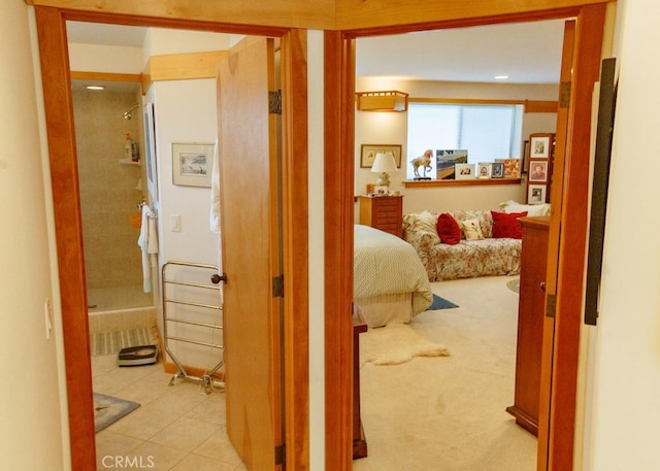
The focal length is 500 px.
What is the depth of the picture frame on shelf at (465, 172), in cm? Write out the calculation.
Edge pixels: (454, 172), (476, 172)
Physical span ≈ 32.3 cm
Span in the image = 476 - 454 = 22 px
Depth = focal length × physical span / span in the image = 500 × 32.3 / 22 = 734.1 cm
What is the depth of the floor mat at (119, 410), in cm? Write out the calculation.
Edge pixels: (94, 405), (140, 405)
Physical span ≈ 29.4 cm
Span in the image = 140 - 94 = 46 px
Depth = focal length × physical span / span in the image = 500 × 29.4 / 46 = 319.6 cm
